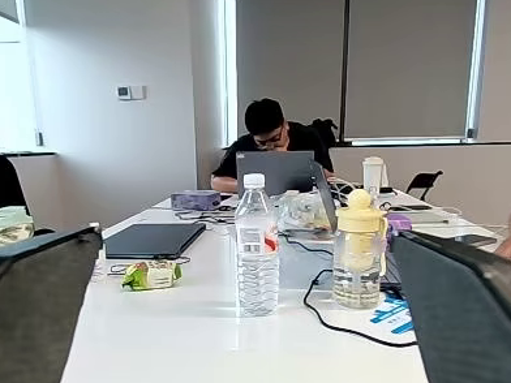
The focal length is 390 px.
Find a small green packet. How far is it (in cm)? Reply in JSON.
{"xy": [146, 275], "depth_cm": 75.3}
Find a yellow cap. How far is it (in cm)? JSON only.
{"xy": [357, 219], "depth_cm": 63.8}
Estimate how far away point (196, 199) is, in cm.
161.7
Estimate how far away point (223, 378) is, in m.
0.473
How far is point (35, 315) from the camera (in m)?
0.070
